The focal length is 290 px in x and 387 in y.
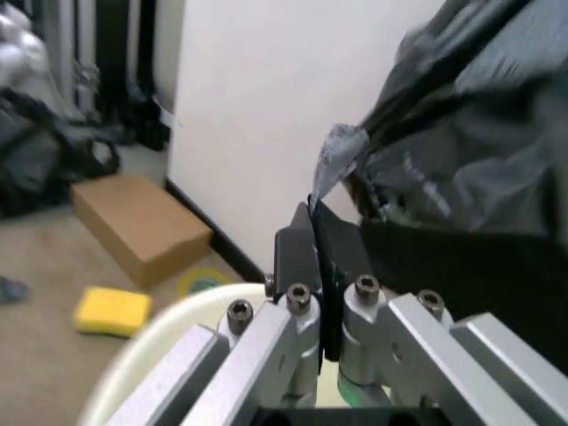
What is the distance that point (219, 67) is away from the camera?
0.711 metres

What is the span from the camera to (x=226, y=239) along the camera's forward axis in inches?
30.11

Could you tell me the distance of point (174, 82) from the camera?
1.120 metres

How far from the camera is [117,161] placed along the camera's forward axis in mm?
820

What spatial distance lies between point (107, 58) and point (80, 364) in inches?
35.85

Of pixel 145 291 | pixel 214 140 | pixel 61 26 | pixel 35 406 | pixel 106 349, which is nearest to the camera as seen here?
pixel 35 406

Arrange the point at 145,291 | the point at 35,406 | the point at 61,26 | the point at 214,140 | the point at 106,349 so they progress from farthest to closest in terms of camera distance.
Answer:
1. the point at 61,26
2. the point at 214,140
3. the point at 145,291
4. the point at 106,349
5. the point at 35,406

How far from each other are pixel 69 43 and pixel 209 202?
68.6 centimetres

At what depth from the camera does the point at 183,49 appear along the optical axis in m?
0.790

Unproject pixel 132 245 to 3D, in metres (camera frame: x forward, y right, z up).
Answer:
(0.625, -0.323, -0.050)

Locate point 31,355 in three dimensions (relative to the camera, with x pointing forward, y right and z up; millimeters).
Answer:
(454, -395, -167)

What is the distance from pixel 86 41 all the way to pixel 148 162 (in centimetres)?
36.9

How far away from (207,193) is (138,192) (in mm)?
182

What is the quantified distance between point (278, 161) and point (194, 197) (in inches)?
12.60

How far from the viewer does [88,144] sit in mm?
751

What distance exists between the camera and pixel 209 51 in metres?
0.730

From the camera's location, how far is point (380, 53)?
0.477 metres

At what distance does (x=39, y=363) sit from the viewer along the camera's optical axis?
0.450 m

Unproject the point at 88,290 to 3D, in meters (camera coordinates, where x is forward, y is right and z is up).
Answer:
(0.530, -0.356, -0.105)

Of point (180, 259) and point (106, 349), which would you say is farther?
point (180, 259)

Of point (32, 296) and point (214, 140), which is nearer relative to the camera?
point (32, 296)

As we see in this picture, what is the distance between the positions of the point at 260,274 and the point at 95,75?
876 mm

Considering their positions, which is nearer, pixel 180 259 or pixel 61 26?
pixel 180 259
